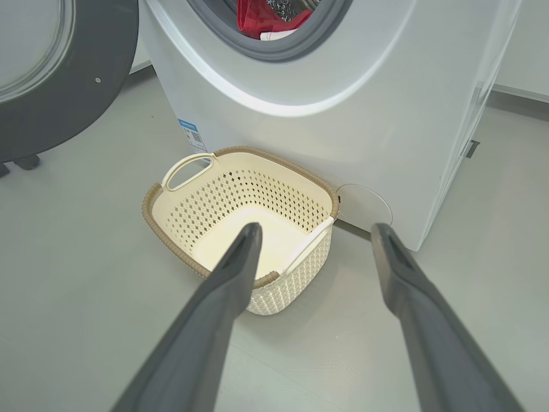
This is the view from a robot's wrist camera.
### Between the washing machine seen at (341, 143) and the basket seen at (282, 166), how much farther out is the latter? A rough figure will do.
97 mm

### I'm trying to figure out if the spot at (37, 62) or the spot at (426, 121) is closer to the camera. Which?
the spot at (426, 121)

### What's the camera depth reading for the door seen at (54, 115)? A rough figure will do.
456 mm

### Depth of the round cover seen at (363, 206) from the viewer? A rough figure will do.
491 mm

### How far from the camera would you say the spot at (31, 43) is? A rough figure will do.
410 mm

